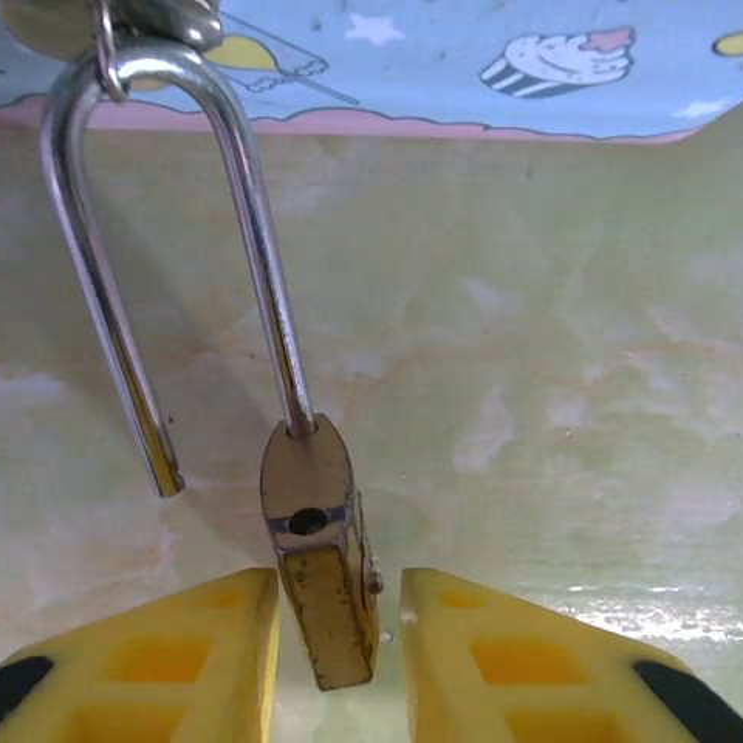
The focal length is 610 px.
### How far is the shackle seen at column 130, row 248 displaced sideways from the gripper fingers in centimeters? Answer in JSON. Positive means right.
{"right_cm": -3.7}

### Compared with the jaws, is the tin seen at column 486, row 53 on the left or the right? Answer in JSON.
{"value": "right"}

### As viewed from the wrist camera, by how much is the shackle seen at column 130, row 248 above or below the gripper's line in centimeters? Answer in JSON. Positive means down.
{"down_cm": -3.9}

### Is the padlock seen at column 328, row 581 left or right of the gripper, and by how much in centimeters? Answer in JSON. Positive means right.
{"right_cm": -0.1}

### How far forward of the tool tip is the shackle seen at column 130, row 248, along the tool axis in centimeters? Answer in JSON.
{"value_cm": 3.4}

